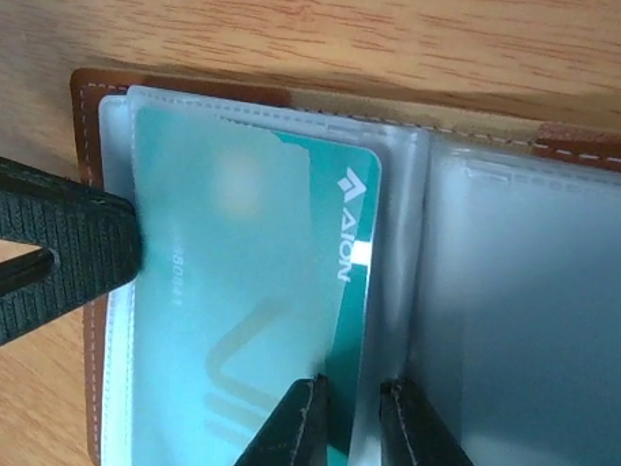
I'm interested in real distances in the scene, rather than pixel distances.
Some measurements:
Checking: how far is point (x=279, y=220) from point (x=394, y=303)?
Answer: Around 2.4 cm
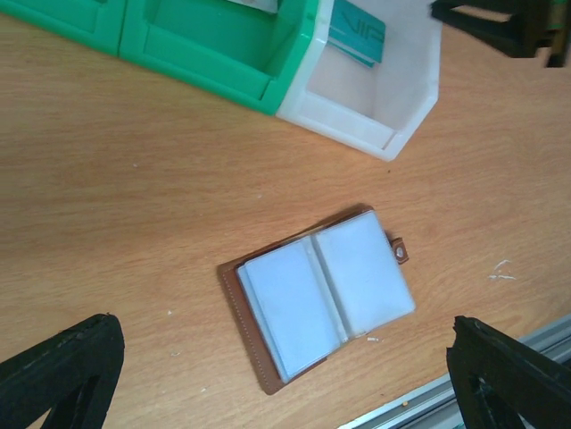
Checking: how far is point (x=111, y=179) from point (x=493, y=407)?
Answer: Around 25.2 cm
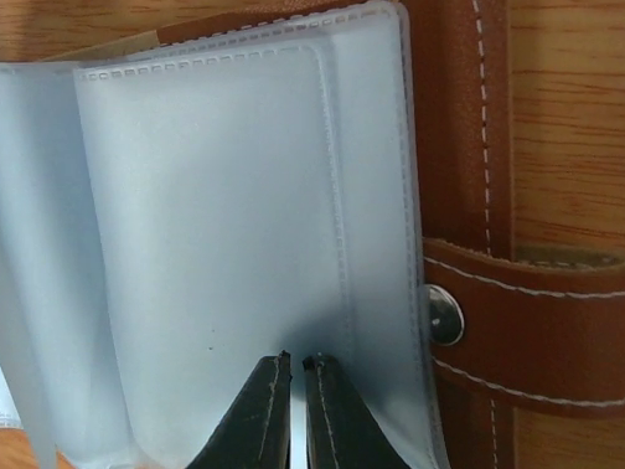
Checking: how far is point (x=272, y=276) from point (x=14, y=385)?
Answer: Around 9.2 cm
